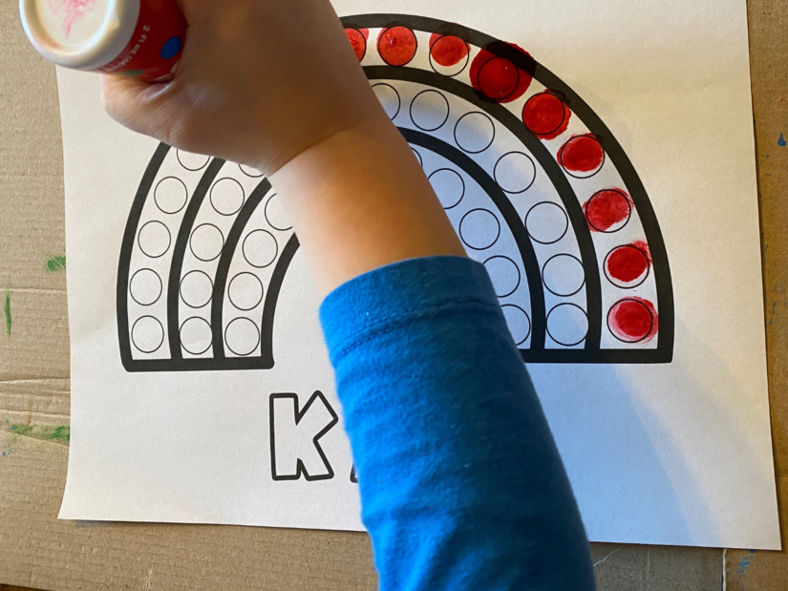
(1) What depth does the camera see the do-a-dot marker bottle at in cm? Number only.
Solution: 21.7
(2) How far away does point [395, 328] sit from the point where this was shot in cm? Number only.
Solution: 22.7
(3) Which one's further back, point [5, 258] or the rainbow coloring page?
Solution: point [5, 258]
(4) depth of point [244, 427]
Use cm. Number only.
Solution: 34.5
